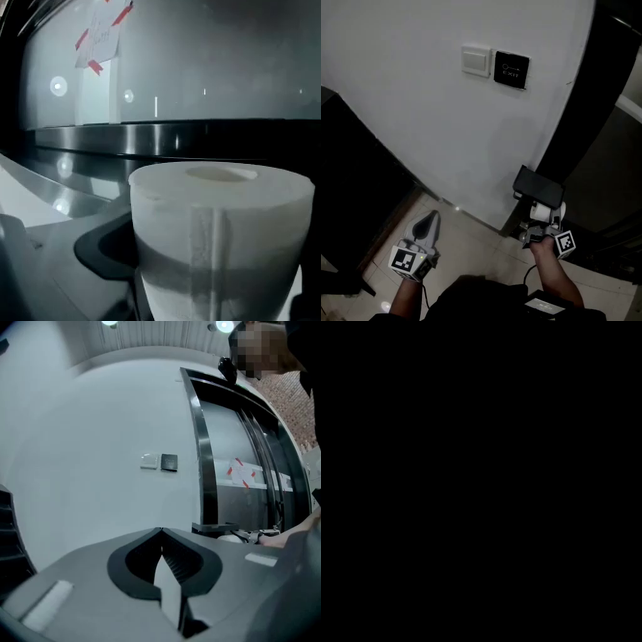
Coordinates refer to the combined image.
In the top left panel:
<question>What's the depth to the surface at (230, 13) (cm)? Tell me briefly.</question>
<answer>Measured from the camera, the surface at (230, 13) is 22.7 centimetres away.</answer>
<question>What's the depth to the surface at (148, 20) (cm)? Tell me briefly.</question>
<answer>Measured from the camera, the surface at (148, 20) is 33.8 centimetres away.</answer>
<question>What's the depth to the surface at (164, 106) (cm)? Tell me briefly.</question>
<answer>Measured from the camera, the surface at (164, 106) is 38.1 centimetres away.</answer>
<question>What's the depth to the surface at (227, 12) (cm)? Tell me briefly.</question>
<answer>Measured from the camera, the surface at (227, 12) is 22.9 centimetres away.</answer>
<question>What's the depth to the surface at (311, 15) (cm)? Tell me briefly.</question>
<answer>Measured from the camera, the surface at (311, 15) is 11.4 centimetres away.</answer>
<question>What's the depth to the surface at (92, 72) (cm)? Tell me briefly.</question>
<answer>Measured from the camera, the surface at (92, 72) is 48.0 centimetres away.</answer>
